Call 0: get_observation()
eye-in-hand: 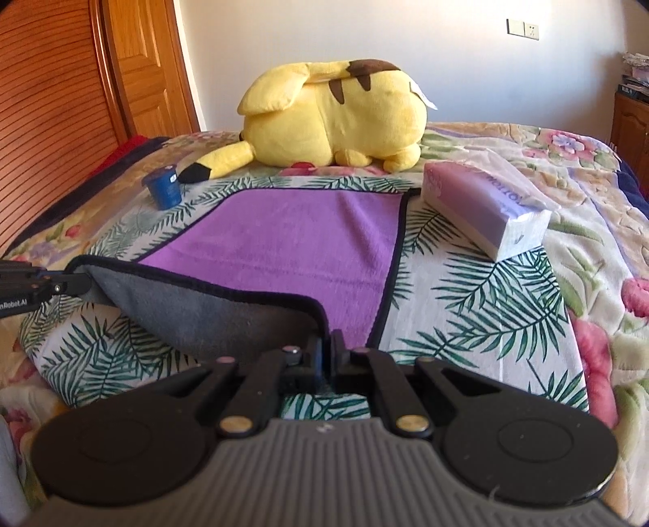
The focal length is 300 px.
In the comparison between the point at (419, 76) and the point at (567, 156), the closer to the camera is the point at (567, 156).
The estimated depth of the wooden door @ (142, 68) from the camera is 1.146 meters.
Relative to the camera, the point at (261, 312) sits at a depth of 0.159 meters.
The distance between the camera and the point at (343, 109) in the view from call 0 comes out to 0.510 meters.
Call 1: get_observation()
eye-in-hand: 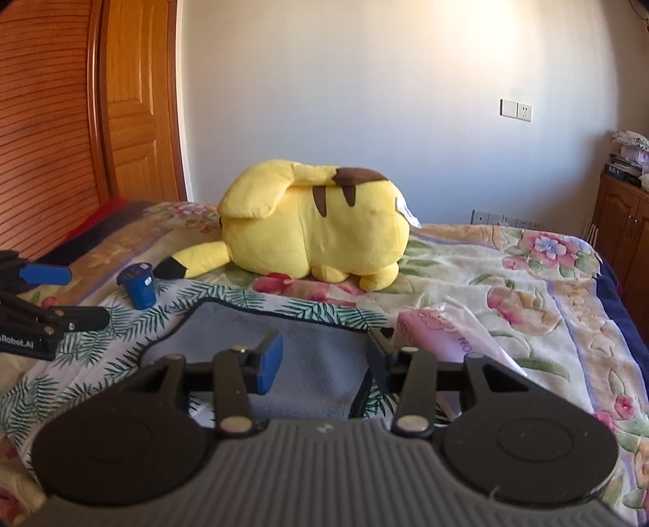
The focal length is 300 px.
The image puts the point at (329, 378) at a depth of 0.334 meters.
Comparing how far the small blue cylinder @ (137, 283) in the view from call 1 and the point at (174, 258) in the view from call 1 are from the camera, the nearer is the small blue cylinder @ (137, 283) in the view from call 1.
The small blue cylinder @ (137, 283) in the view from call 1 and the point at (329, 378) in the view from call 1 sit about 0.349 meters from each other.
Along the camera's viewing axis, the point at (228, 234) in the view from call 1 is 0.575 meters out.
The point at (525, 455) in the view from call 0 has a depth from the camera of 0.039 meters.
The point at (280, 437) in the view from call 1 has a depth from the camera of 0.052 meters.
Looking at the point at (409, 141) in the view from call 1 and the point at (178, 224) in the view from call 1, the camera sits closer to the point at (178, 224) in the view from call 1.
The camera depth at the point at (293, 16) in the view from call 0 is 1.152 meters.
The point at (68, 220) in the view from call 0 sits 0.499 meters from the camera.
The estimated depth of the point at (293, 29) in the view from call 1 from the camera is 1.196 meters.
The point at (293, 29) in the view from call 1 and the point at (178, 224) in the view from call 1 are 1.201 meters apart.
